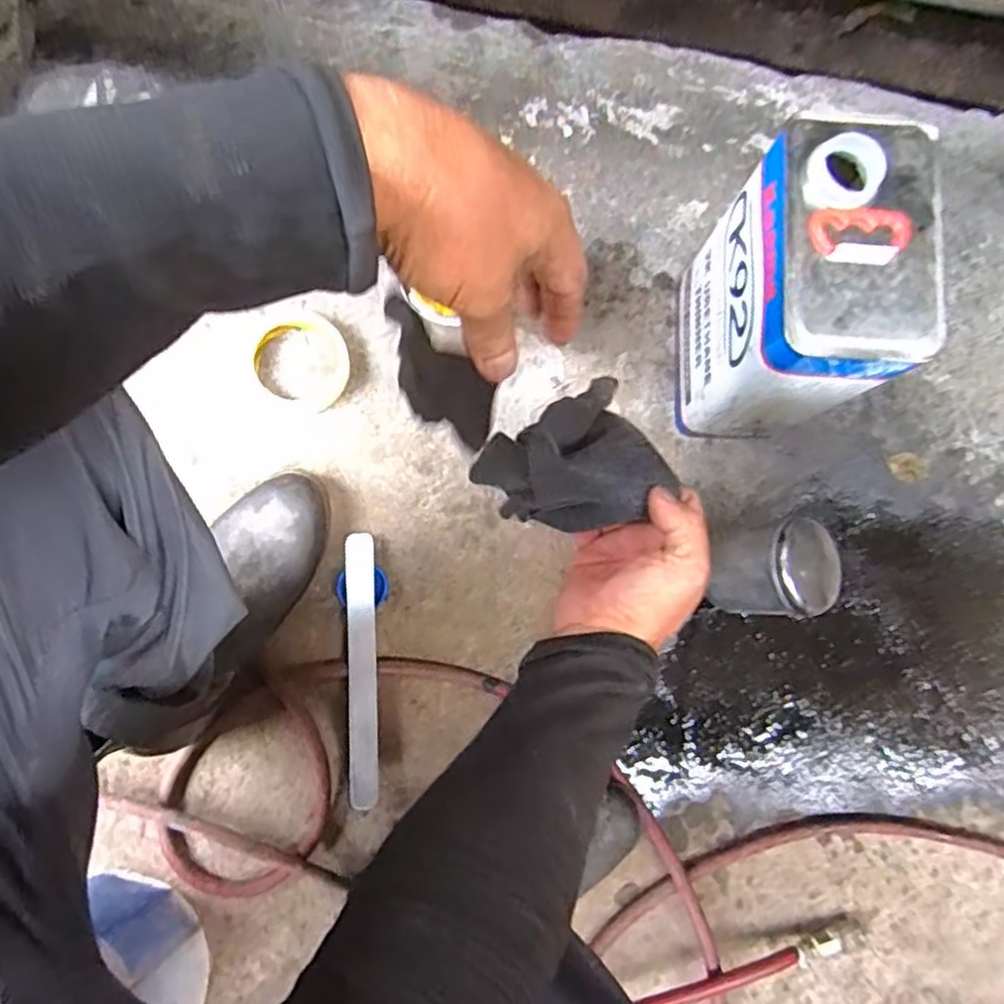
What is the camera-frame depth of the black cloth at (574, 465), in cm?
44.2
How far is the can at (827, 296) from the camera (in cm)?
57.3
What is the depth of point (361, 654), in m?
0.65
